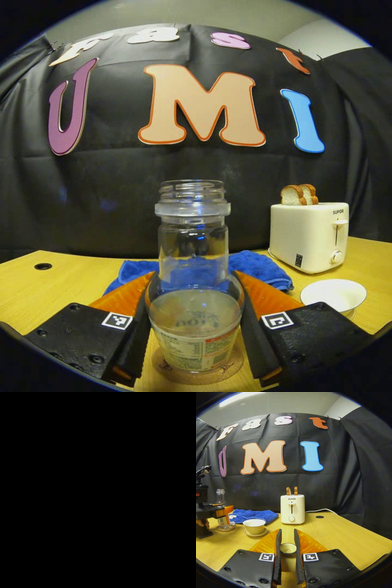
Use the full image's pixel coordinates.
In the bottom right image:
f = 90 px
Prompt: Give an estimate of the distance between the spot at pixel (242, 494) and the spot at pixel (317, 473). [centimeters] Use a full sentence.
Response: The distance separating the spot at pixel (242, 494) and the spot at pixel (317, 473) is roughly 65.6 centimeters.

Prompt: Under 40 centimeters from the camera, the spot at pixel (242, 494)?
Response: no

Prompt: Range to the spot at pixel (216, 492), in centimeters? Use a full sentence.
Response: Measured from the camera, the spot at pixel (216, 492) is 26.4 centimeters away.

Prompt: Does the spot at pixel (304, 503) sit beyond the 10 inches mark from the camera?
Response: yes

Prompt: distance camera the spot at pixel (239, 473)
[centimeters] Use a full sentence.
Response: Seen from the camera, the spot at pixel (239, 473) lies at a depth of 63.4 centimeters.

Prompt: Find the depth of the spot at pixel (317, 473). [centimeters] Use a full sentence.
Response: The z-distance from the camera to the spot at pixel (317, 473) is 65.4 centimeters.

